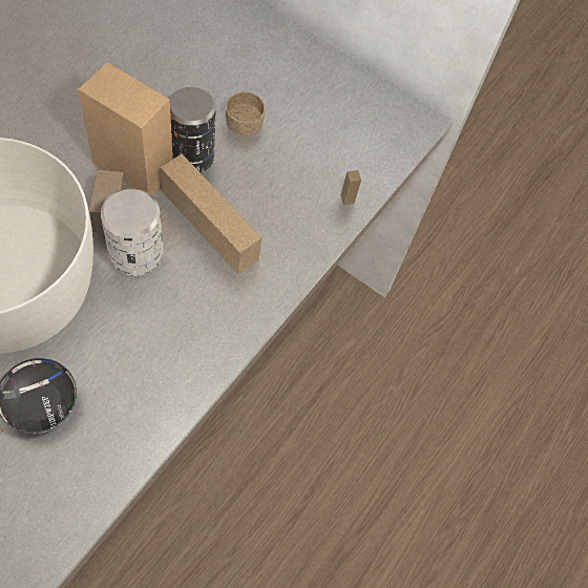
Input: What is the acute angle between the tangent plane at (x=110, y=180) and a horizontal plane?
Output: 0°
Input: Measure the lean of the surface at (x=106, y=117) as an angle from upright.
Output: 0°
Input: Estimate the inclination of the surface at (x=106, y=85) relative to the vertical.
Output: 90°
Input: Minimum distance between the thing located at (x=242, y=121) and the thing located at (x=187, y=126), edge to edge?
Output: 4.3 cm
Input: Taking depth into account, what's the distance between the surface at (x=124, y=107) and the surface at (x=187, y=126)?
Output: 9.3 cm
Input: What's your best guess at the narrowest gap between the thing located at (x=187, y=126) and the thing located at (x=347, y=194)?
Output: 19.4 cm
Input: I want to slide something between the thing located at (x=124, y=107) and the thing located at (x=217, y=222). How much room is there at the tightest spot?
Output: 0.8 cm
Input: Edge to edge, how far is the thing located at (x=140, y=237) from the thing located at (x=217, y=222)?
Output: 5.2 cm
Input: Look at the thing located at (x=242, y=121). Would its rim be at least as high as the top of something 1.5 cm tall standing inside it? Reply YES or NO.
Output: YES
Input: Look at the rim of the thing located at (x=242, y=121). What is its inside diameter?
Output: 5.5 cm
